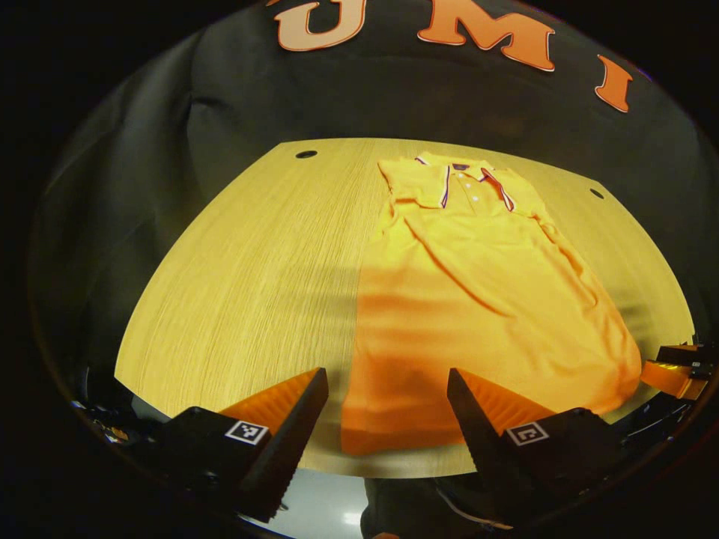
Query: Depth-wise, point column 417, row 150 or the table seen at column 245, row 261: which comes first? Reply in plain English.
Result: The table seen at column 245, row 261 is nearer.
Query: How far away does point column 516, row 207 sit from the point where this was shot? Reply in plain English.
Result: 33 centimeters, roughly.
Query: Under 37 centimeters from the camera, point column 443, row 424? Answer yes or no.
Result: Yes.
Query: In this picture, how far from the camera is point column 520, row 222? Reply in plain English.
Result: Looks like 31 centimeters.
